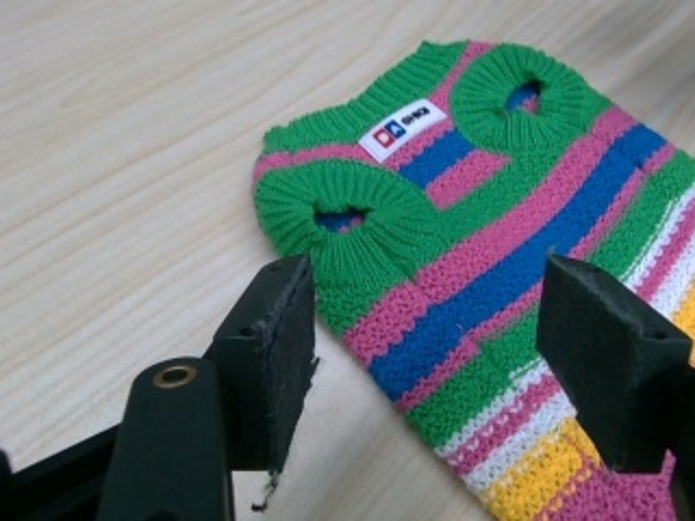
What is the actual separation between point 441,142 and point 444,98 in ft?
0.088

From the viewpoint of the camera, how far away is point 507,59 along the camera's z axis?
21.2cm

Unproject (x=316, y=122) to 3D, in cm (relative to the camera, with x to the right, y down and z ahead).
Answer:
(-1.3, -5.8, 19.9)

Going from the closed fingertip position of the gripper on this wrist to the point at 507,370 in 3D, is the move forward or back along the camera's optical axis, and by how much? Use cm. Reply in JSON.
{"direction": "forward", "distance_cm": 3.3}

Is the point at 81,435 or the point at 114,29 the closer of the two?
the point at 81,435

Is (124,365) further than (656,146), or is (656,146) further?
(656,146)

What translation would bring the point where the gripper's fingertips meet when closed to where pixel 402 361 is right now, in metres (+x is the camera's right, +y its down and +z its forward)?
(-0.002, 0.025, 0.036)

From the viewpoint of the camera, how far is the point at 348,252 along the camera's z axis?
0.527 feet

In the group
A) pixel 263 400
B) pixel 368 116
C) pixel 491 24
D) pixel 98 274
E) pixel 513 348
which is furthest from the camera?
pixel 491 24

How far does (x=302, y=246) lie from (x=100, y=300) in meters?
0.075

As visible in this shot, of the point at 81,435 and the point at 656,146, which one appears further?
the point at 656,146

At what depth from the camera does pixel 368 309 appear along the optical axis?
154 mm

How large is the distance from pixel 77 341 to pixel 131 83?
0.413ft

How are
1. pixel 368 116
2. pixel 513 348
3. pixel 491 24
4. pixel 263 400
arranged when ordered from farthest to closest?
pixel 491 24 > pixel 368 116 > pixel 513 348 > pixel 263 400

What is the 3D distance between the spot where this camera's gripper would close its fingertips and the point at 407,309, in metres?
0.044

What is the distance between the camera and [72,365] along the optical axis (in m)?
0.160

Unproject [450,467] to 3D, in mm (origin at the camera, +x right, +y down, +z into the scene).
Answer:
(31, 63, 140)

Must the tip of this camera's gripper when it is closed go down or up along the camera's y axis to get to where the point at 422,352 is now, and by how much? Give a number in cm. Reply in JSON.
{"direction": "down", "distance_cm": 2.3}

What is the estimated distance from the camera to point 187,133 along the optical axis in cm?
20.9

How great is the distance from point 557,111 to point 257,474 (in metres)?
0.184

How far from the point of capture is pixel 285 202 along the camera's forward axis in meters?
0.163

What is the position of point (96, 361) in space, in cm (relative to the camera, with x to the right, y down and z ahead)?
(-8.2, 3.3, 16.0)

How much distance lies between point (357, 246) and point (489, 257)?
0.046 meters

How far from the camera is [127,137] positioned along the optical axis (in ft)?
0.684

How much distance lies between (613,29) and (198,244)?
239mm

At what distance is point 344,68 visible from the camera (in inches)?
8.97

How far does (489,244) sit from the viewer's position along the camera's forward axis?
0.537 ft
